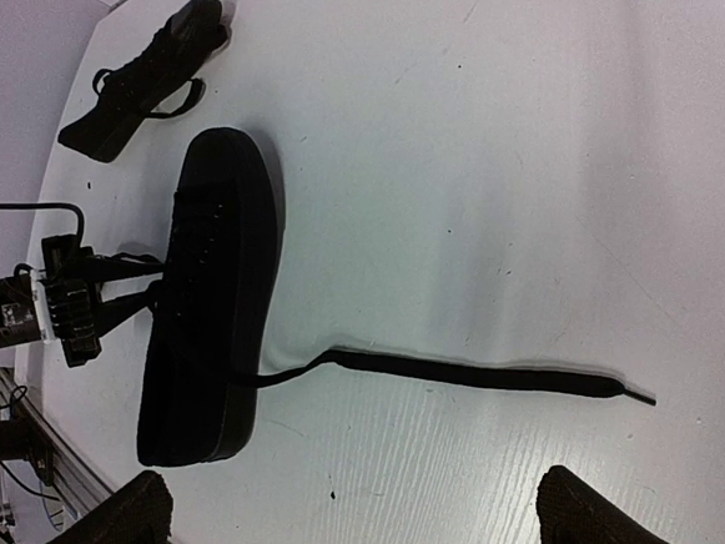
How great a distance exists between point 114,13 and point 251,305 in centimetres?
70.0

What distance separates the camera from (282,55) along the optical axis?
0.34 m

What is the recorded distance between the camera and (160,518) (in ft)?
0.28

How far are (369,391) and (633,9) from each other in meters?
0.29

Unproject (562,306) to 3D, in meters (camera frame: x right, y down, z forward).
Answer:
(0.103, 0.017, 0.206)

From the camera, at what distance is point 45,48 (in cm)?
58.5

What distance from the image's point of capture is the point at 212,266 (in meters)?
0.28

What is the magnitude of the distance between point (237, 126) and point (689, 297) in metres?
0.35

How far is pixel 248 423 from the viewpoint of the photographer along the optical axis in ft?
0.94

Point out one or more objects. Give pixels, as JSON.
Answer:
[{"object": "loose lace", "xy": [463, 372]}]

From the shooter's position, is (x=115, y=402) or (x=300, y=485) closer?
(x=300, y=485)

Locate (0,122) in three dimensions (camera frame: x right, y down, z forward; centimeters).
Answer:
(-63.9, -27.0, 54.3)

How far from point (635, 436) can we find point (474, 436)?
8.7 centimetres

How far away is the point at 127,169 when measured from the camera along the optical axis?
43.8 cm

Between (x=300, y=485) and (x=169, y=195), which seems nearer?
(x=300, y=485)

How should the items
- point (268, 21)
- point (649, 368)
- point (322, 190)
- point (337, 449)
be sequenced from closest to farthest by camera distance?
point (649, 368) → point (337, 449) → point (322, 190) → point (268, 21)

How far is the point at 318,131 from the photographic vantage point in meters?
0.30

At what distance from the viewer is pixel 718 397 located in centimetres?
15.7
